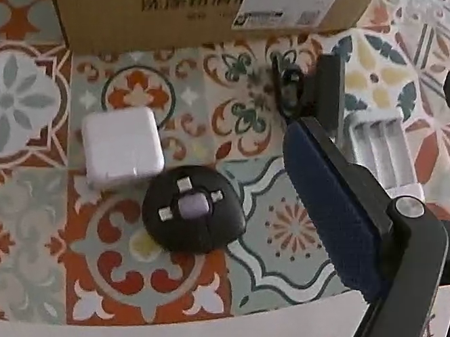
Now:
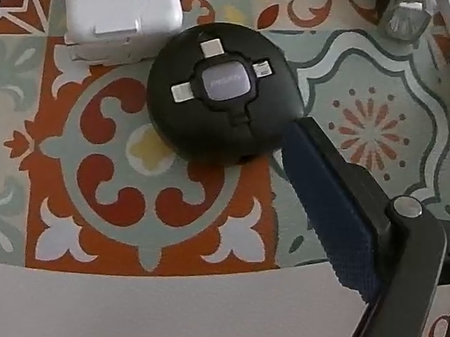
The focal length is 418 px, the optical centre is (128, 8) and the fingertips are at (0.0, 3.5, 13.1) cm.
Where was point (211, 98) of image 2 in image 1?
[184, 218]
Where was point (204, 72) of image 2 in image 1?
[179, 200]
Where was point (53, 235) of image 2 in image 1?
[84, 303]
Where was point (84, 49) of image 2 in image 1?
[97, 183]
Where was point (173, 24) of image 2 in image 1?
[158, 168]
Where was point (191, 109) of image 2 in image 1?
[171, 223]
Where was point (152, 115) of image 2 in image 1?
[145, 223]
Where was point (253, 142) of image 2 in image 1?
[212, 240]
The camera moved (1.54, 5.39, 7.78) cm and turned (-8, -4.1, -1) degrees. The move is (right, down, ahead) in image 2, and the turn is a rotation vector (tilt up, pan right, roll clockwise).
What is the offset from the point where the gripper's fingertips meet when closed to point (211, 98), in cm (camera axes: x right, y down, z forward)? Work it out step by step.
Match in image 1: (184, 218)
Lens distortion: too large to triangulate
Depth by eye ≈ 13.7 cm
Right of the camera = (x - centre x) × depth / focal length = (211 - 128) × 13.7 / 418 = 2.7 cm
Down from the camera = (y - centre y) × depth / focal length = (98 - 8) × 13.7 / 418 = 2.9 cm
Offset = (right, down, depth) - fingertips = (2.7, 2.9, 13.7) - (0.0, 3.5, 13.1) = (2.7, -0.6, 0.6) cm
Is that point where the fingertips would close? maybe
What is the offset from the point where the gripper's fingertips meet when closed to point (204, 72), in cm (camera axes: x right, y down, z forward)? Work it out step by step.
Match in image 1: (179, 200)
Lens distortion: too large to triangulate
Depth by eye ≈ 14.3 cm
Right of the camera = (x - centre x) × depth / focal length = (204 - 128) × 14.3 / 418 = 2.6 cm
Down from the camera = (y - centre y) × depth / focal length = (72 - 8) × 14.3 / 418 = 2.2 cm
Offset = (right, down, depth) - fingertips = (2.6, 2.2, 14.3) - (0.0, 3.5, 13.1) = (2.6, -1.3, 1.2) cm
Is that point where the fingertips would close? no
